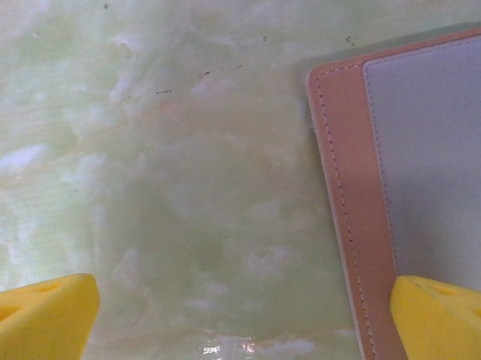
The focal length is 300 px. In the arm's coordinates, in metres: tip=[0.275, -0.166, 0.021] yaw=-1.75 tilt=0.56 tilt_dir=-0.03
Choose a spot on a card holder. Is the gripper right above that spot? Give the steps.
Card holder: pixel (396, 112)
Going straight down, the gripper lands at: (246, 265)
Offset right in the picture ≈ 0.048 m
Offset up in the picture ≈ 0.052 m
Picture right, in the arm's axes = (cos(yaw), sin(yaw)) = (cos(-1.75), sin(-1.75)) = (-0.178, -0.984)
Picture up, in the arm's axes = (-sin(yaw), cos(yaw)) = (0.984, -0.178)
Move = offset right · picture right + offset up · picture up = 0.048 · (-0.178, -0.984) + 0.052 · (0.984, -0.178) = (0.043, -0.056) m
Target = tip + move = (0.275, -0.166) + (0.043, -0.056) = (0.318, -0.222) m
Distance to move = √(0.043² + (-0.056)²) = 0.071 m
Lined up (within 0.02 m)? 0.071 ≥ 0.02, so no
